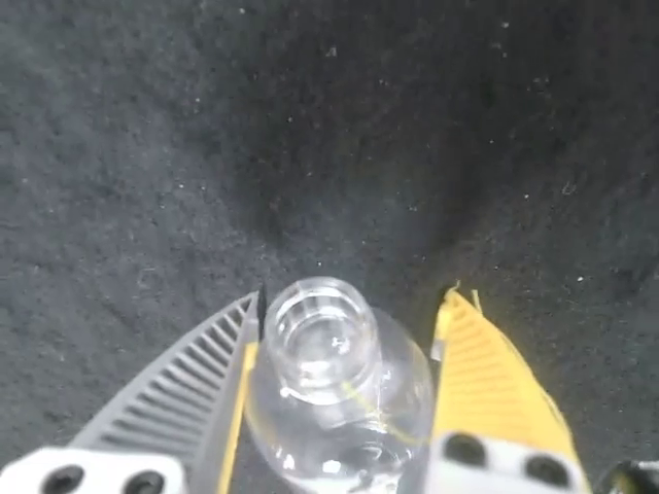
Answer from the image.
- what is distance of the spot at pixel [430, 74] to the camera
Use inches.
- 4.7 inches.
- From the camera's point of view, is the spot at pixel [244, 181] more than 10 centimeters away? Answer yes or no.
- Yes.
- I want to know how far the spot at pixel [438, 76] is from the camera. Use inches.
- 4.7 inches.
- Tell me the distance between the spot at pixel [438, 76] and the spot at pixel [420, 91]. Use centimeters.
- 0.5 centimeters.
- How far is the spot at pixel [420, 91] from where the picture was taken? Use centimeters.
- 12.0 centimeters.
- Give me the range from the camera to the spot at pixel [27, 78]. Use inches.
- 4.4 inches.
